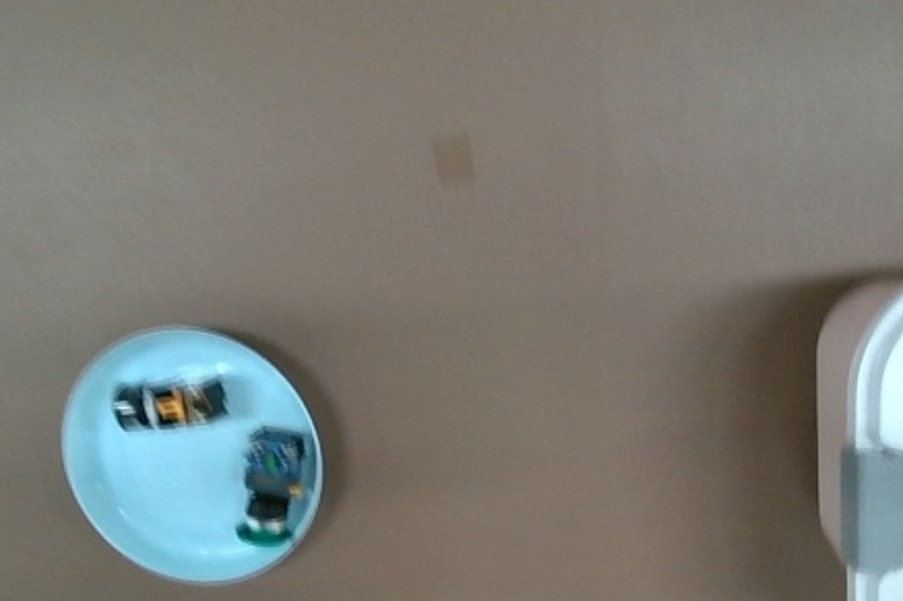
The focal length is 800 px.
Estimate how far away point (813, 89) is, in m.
0.497
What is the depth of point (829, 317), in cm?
50.2
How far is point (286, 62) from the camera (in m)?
0.515
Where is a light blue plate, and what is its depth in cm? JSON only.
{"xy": [162, 492], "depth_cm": 58.7}
